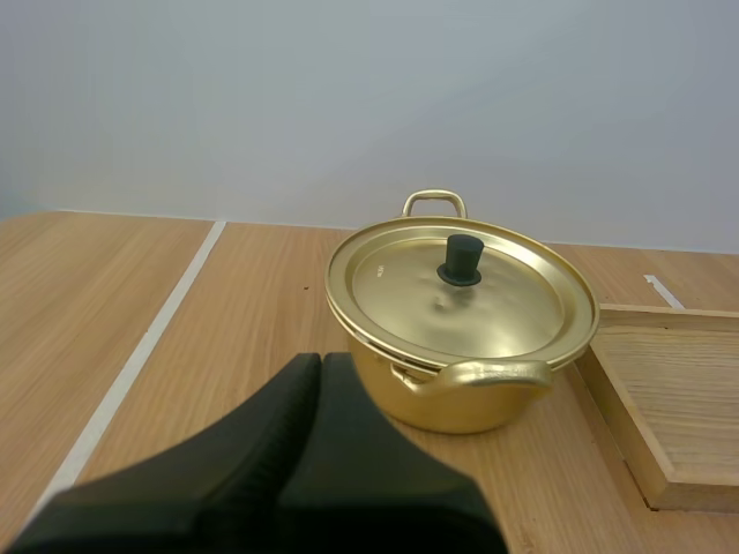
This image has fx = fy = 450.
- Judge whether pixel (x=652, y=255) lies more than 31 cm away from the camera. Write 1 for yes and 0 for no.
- 1
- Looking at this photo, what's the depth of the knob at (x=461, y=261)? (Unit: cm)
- 27.3 cm
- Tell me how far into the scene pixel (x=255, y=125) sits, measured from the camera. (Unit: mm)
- 436 mm
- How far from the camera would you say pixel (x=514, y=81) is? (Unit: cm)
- 41.6 cm
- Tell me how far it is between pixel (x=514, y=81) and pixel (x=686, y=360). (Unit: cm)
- 28.0 cm
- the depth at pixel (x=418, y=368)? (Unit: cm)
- 22.7 cm
